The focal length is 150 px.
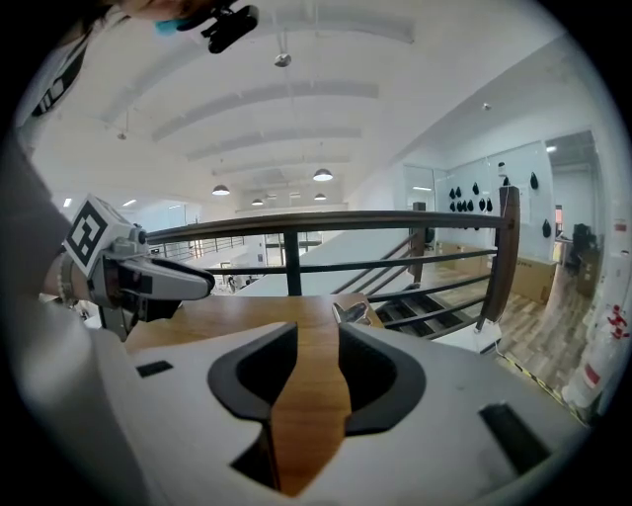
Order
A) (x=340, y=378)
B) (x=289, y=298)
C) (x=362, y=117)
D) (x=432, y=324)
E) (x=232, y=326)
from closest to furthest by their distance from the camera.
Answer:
(x=340, y=378), (x=232, y=326), (x=289, y=298), (x=432, y=324), (x=362, y=117)

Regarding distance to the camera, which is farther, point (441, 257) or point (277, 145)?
point (277, 145)

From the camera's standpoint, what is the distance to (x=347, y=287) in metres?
2.174

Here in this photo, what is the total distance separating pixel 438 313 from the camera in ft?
2.417

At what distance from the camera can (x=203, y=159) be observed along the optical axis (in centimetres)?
373.4

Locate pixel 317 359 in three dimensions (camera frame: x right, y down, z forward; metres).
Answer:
(0.000, 0.209, 0.247)

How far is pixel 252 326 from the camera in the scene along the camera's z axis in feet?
1.148

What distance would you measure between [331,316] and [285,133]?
4.680 m

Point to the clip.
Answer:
(354,311)

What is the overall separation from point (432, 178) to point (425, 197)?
23.04 inches

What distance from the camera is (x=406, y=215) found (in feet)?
1.957

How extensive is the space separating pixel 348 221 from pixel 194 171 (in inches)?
250.23

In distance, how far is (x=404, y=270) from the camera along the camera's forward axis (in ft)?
7.290

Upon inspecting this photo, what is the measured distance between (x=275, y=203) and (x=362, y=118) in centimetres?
497.0

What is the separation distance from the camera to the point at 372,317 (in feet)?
1.174

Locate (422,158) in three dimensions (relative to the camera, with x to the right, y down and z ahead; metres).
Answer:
(2.541, -2.223, 2.834)

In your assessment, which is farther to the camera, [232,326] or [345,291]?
[345,291]

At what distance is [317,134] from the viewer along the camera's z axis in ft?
11.781
